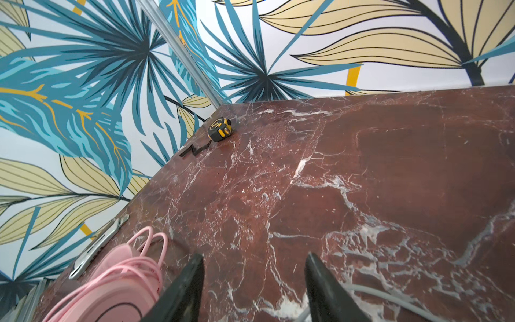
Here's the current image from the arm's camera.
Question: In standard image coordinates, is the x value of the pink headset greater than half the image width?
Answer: no

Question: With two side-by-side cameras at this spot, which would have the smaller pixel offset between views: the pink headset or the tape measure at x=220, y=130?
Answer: the tape measure

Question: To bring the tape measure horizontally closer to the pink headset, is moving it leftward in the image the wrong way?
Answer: no

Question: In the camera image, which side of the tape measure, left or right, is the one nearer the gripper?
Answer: right

